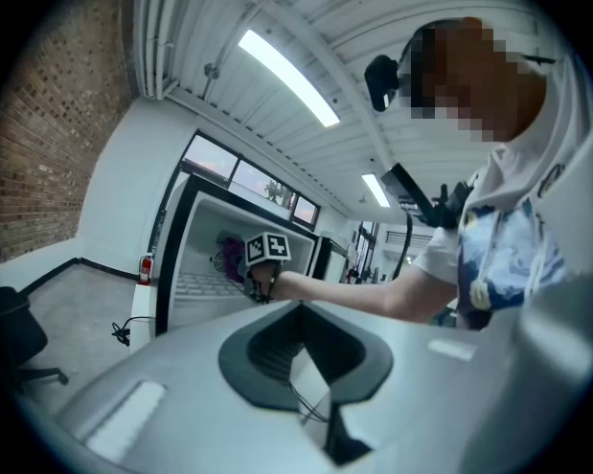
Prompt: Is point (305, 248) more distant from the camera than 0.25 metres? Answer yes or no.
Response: yes

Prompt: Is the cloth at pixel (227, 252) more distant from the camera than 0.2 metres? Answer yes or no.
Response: yes

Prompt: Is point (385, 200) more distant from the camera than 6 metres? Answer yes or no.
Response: no

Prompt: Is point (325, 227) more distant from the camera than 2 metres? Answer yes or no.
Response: yes

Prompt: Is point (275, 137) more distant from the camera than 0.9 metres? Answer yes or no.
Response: yes

